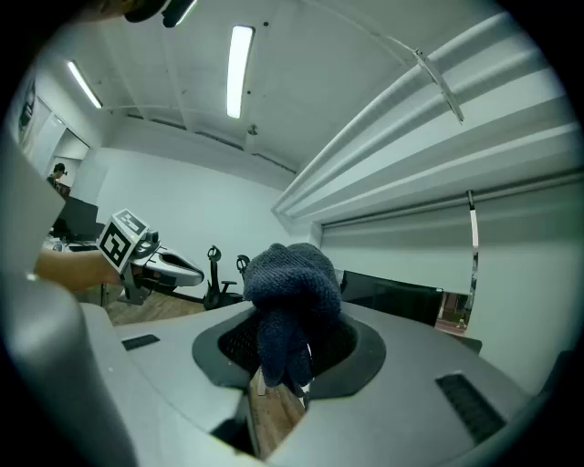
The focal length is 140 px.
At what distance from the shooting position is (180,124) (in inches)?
82.35

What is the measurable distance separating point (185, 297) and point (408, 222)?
11.039ft

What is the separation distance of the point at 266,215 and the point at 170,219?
1.848m

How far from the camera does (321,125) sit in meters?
1.847

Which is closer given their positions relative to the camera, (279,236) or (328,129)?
(328,129)

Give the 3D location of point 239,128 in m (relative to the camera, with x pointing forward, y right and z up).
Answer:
(2.244, -1.022, 2.018)

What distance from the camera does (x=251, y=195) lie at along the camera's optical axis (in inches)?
105.58

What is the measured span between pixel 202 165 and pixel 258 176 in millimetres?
1204

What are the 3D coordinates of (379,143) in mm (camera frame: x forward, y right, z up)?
(722, 567, 569)

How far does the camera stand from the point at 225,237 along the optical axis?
239.3 cm

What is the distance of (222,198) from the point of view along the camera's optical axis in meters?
2.456

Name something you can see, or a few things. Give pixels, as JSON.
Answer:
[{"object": "dark blue cloth", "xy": [290, 296]}]

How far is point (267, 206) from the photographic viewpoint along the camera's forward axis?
277.8cm

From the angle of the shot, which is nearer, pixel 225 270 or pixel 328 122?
pixel 328 122

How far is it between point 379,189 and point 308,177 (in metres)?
0.669

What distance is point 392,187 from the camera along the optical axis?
0.935 m

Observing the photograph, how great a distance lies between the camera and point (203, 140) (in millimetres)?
2415

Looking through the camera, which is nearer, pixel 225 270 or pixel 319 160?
pixel 319 160
